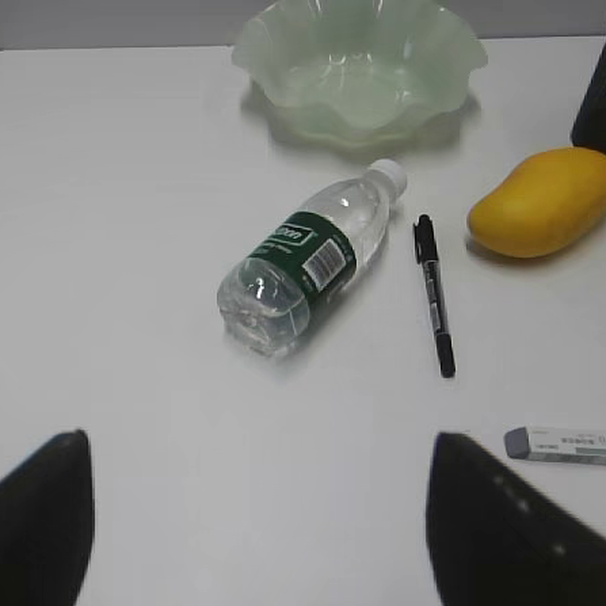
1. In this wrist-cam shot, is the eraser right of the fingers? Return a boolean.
True
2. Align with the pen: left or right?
right
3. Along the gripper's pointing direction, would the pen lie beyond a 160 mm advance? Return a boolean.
True
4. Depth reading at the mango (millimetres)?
441
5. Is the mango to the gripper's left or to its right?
right
